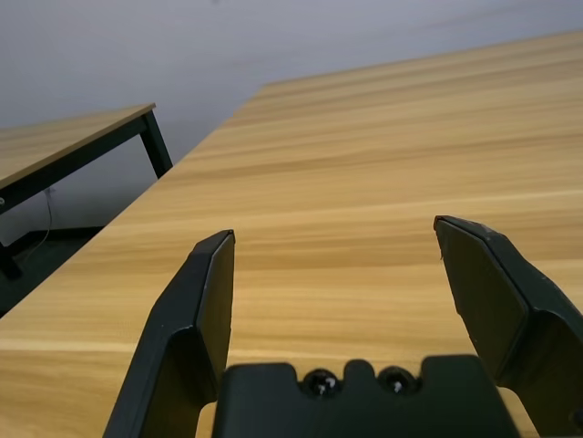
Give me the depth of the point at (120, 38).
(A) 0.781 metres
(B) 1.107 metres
B
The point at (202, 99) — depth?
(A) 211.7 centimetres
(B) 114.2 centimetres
B
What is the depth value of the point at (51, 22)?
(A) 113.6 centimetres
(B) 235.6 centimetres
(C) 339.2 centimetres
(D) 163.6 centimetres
A
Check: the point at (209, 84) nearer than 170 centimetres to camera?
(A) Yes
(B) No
A
